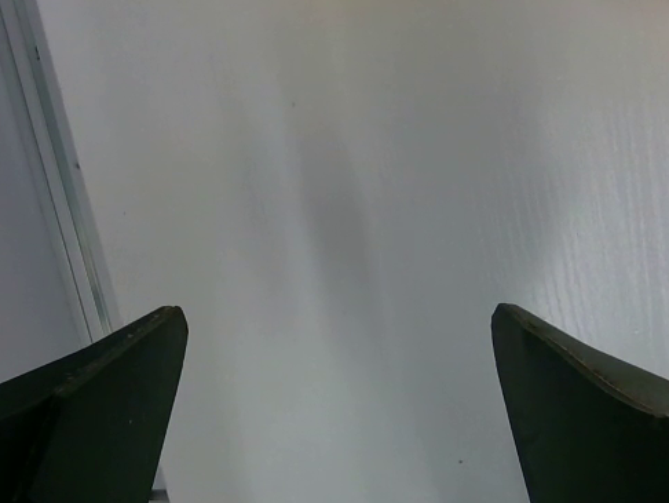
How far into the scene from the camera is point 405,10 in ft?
0.81

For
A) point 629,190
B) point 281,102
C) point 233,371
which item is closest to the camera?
point 629,190

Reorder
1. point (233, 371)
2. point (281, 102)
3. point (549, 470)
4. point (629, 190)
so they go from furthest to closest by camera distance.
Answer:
point (233, 371)
point (281, 102)
point (629, 190)
point (549, 470)

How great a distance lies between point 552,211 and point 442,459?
13.8 centimetres

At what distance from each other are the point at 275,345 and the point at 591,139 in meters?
0.18

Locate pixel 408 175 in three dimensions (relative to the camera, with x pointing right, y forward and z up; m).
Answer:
(0.035, 0.258, 0.036)

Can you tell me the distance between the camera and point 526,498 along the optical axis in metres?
0.27

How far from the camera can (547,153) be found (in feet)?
0.79

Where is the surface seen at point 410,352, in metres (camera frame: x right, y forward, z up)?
(0.039, 0.273, -0.051)

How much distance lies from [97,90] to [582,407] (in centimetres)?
29.4

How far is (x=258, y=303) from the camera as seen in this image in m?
0.29

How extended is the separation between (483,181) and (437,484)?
0.522 ft

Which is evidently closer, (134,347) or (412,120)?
(134,347)

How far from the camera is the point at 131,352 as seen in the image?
11.2cm

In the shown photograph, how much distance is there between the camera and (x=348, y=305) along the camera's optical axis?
0.913 feet

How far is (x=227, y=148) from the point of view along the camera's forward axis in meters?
0.28

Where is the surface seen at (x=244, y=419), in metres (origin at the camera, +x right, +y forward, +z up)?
(-0.052, 0.308, -0.096)

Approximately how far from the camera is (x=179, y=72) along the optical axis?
28.2cm

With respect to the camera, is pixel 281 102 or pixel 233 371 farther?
pixel 233 371

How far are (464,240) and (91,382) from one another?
0.20m

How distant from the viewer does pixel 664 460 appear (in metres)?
0.07

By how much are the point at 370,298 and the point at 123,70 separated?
0.18 meters

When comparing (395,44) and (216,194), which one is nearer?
(395,44)
